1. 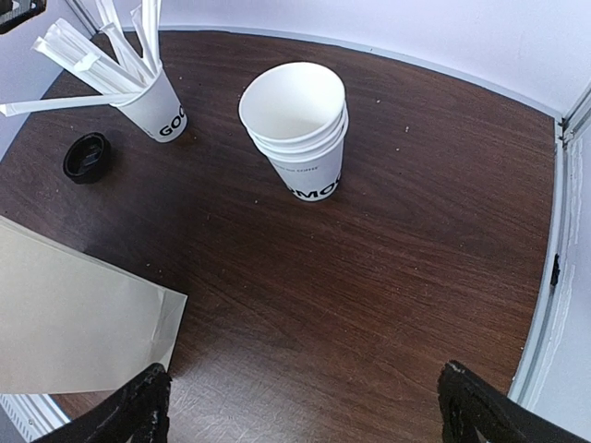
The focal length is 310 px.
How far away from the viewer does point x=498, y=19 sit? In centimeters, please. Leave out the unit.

30.5

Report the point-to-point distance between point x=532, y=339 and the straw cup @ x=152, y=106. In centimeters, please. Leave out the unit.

53.7

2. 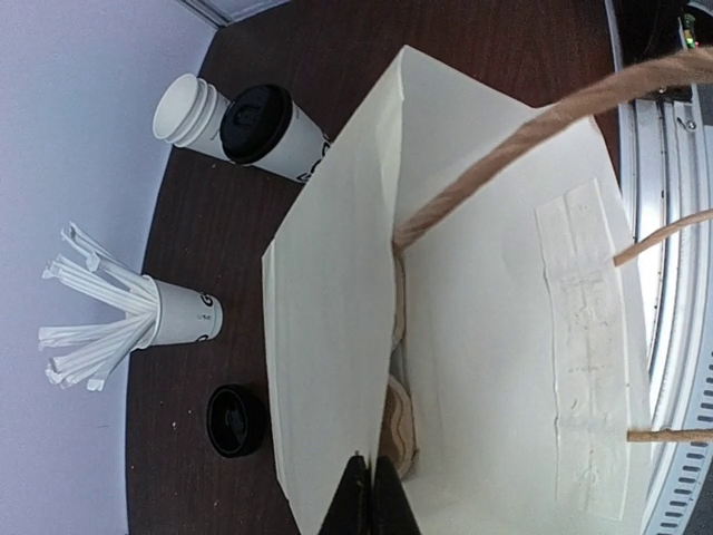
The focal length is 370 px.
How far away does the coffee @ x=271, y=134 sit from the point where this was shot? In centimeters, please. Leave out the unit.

31.9

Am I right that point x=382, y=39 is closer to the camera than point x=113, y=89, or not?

Yes

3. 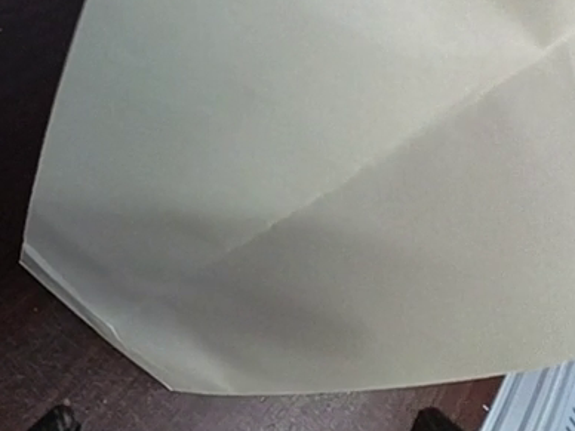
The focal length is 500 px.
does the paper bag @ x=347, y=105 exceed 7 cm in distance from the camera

Yes

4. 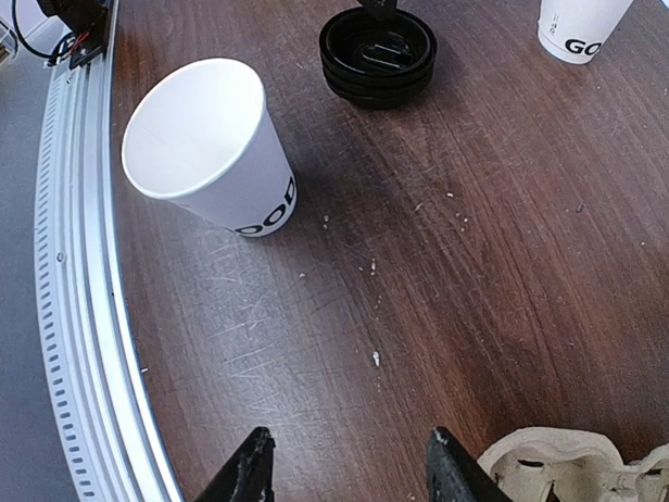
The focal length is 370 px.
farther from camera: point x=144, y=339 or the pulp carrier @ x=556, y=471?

point x=144, y=339

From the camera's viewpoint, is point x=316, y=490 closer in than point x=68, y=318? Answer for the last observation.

Yes

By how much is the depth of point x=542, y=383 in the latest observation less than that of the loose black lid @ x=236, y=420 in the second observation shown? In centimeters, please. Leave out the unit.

21.2

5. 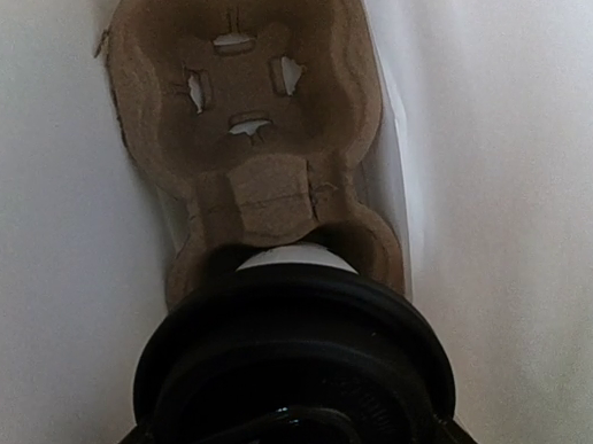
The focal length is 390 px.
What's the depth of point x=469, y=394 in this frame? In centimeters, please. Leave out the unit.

24.1

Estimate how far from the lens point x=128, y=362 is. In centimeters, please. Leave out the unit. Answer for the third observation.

26.1

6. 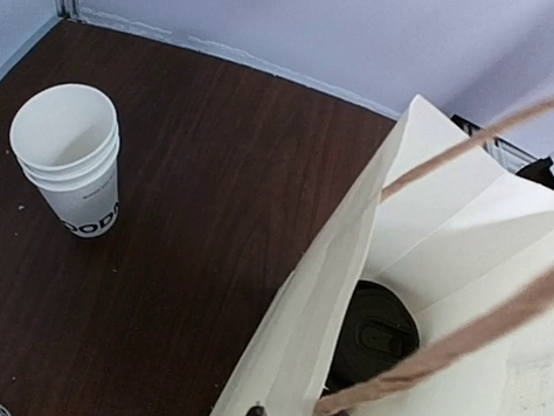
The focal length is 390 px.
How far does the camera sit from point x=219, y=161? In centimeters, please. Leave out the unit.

46.2

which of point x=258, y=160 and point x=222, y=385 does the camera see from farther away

point x=258, y=160

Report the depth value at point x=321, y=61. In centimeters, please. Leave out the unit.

59.1

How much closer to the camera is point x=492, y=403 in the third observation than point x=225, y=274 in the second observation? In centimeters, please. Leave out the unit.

11.7

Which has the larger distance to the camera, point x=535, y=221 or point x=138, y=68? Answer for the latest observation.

point x=138, y=68

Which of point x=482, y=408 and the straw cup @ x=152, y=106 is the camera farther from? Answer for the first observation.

straw cup @ x=152, y=106

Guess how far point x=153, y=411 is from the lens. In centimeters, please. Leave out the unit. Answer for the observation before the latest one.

8.3

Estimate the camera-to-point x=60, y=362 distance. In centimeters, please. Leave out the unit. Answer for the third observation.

24.3

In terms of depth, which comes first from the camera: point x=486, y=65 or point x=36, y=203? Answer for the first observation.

point x=486, y=65

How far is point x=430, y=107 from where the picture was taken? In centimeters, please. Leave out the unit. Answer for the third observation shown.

7.8

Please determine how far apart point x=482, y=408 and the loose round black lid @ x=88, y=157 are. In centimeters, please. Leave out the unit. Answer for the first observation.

57.5

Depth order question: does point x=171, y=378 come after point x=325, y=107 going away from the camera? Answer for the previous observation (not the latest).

No

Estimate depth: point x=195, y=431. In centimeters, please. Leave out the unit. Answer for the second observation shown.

48.2

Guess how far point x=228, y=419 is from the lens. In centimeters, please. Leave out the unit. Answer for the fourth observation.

23.8

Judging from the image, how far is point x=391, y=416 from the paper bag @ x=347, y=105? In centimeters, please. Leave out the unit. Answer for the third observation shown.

29.4

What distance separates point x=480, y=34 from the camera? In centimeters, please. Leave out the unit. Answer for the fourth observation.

28.8

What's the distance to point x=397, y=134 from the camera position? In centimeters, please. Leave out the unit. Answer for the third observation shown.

8.4

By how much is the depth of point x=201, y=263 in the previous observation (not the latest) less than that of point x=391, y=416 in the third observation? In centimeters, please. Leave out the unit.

13.7

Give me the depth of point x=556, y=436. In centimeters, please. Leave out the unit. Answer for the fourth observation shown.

16.0

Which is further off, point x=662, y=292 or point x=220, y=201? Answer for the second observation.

point x=220, y=201

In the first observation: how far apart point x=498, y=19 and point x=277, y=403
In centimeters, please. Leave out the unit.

54.7

